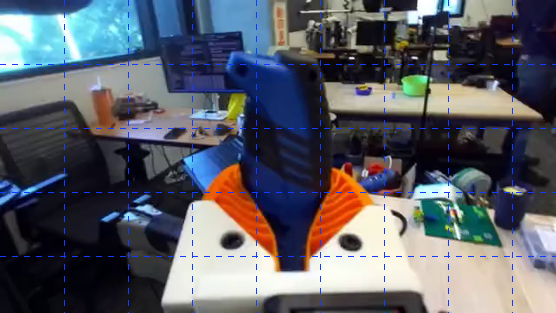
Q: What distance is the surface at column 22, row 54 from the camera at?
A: 2.13 m
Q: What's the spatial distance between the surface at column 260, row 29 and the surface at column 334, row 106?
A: 1.88 m
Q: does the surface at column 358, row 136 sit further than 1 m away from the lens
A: yes
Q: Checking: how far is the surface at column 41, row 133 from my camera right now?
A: 1.85 m
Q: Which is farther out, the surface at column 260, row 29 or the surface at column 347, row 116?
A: the surface at column 260, row 29
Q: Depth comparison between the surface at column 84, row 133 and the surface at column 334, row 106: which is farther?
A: the surface at column 334, row 106
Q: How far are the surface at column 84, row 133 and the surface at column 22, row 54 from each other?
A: 0.70 m
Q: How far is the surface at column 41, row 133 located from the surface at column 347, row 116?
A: 2.01 m
